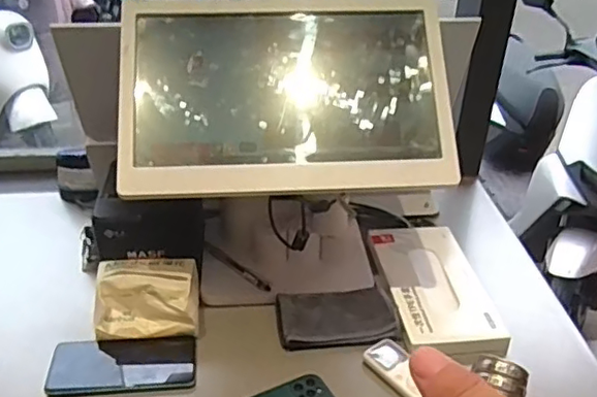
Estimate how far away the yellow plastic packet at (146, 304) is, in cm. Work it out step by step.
Endpoints: (94, 299), (199, 299)
Physical size ≈ 12.8 cm
Size in the image = 199 − 94 = 105 px
Focal length ≈ 620 px
Depth = focal length × physical size ÷ size in the image = 620 × 12.8 ÷ 105 = 75.6 cm
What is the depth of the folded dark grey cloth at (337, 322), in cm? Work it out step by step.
Endpoints: (277, 323), (395, 313)
Physical size ≈ 14.4 cm
Size in the image = √((395 − 277)² + (323 − 313)²) = 118 px
Depth = focal length × physical size ÷ size in the image = 620 × 14.4 ÷ 118 = 75.7 cm
